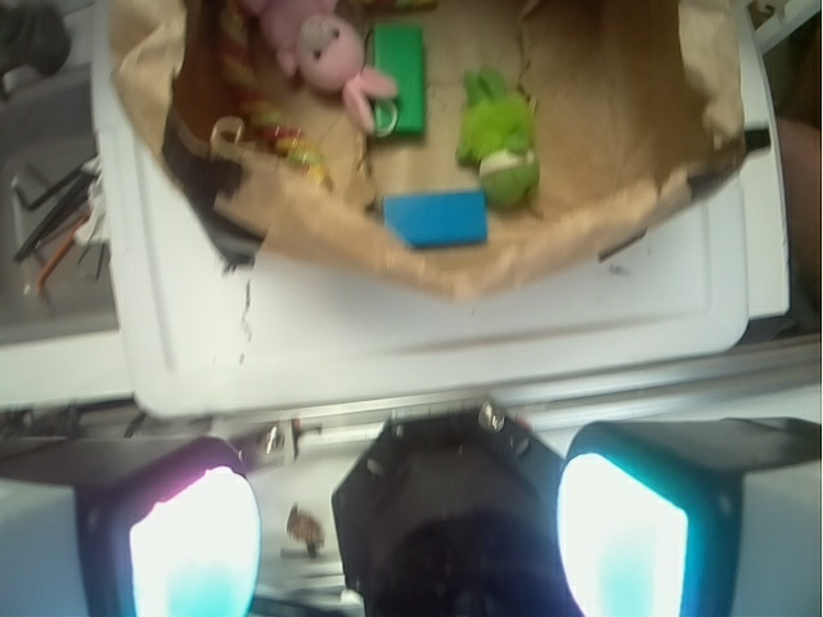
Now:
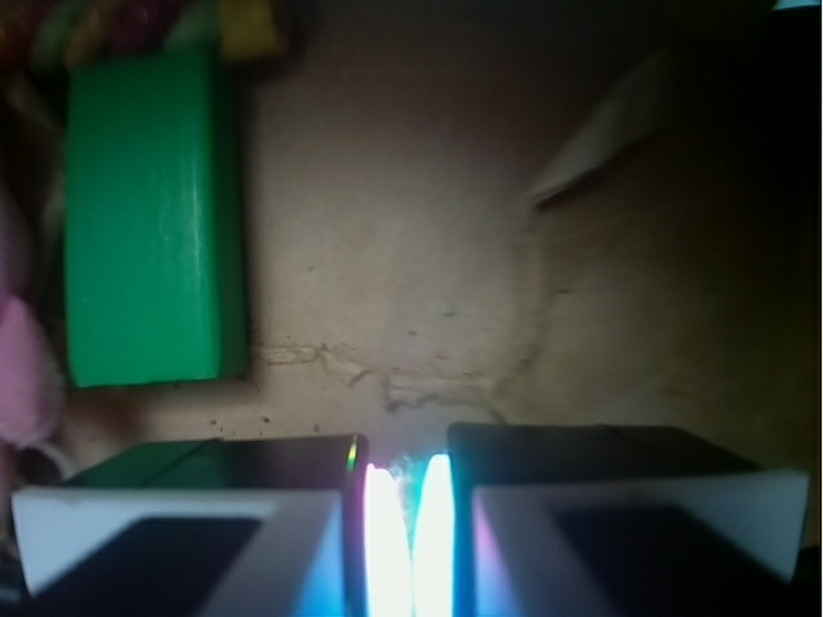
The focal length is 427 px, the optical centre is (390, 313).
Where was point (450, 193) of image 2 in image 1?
[495, 24]
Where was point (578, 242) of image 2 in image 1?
[537, 32]
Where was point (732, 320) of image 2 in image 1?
[589, 52]
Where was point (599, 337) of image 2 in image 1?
[547, 62]
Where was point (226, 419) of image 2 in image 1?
[431, 107]
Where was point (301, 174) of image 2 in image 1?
[445, 23]
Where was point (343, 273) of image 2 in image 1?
[463, 55]
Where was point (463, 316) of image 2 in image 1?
[504, 63]
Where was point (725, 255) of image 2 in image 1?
[584, 31]
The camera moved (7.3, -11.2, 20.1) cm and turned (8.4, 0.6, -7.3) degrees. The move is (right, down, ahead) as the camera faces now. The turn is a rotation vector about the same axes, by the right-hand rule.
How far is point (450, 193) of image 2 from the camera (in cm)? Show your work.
Same point in image 1: (495, 24)
Lens distortion: too large to triangulate
Depth ~ 9.0 cm
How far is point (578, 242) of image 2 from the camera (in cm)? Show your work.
Same point in image 1: (537, 32)
Lens distortion: too large to triangulate
Depth ~ 8.1 cm
